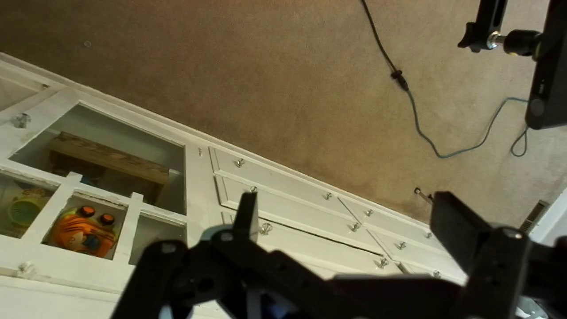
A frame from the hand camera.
Q: I'd like the distance from the camera to the door near [89, 270].
a: 0.12 meters
b: 0.49 meters
c: 0.24 meters
A: b
Q: Need depth of the surface at [321, 130] from the camera.
a: 0.79 meters
b: 1.50 meters
c: 2.85 meters
A: b
Q: how far is the door near [89, 270] from the surface at [244, 17] in real life
a: 0.65 meters
b: 1.04 meters
A: b
Q: Looking at this photo, is the surface at [244, 17] or the surface at [329, 129] farther from where the picture was taken?
a: the surface at [329, 129]
b: the surface at [244, 17]
A: a
Q: Is the surface at [50, 282] nearer than 0.69 meters to the camera or not?
a: No
b: Yes
A: b
Q: How far is the surface at [370, 175] from me, looking through this camera?
a: 0.35 meters
b: 0.76 meters
c: 3.67 meters
d: 1.67 meters
A: d
Q: Where along the depth axis is the surface at [369, 157], counting from the camera?
a: 1.62 meters
b: 2.57 meters
A: a
